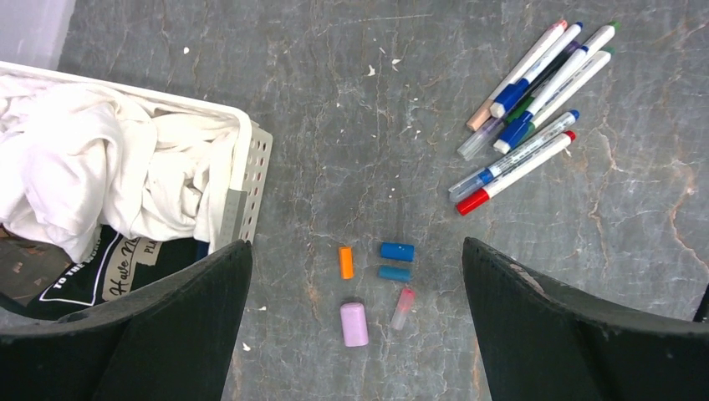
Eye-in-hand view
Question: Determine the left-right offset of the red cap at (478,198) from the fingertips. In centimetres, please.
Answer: right: 11.2

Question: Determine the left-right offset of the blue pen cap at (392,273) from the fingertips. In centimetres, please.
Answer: right: 3.4

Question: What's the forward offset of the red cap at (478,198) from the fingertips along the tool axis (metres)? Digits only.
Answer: 0.133

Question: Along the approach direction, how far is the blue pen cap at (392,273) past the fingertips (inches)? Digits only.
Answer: 3.4

